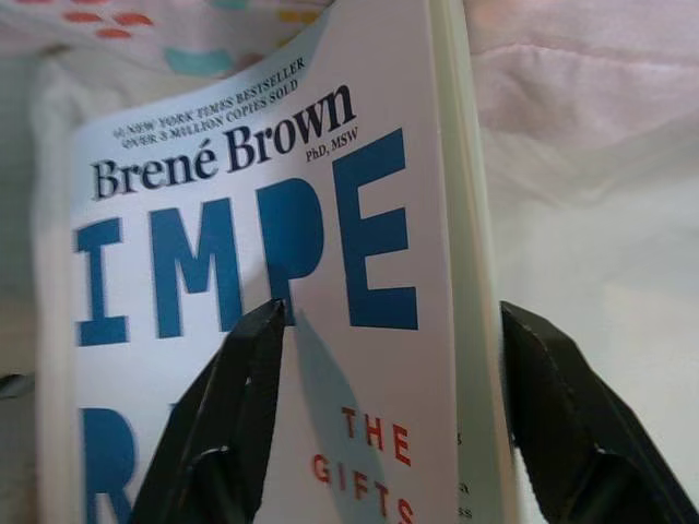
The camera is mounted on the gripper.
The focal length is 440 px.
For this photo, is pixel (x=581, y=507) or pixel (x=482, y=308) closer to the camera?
pixel (x=581, y=507)

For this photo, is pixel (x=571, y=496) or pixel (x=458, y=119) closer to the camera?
pixel (x=571, y=496)

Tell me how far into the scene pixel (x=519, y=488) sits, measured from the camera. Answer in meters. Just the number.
0.090

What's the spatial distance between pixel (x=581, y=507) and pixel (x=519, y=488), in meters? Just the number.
0.020

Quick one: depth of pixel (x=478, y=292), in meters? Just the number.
0.093

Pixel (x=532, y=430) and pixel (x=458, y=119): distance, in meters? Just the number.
0.062

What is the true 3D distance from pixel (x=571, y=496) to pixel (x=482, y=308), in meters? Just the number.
0.036

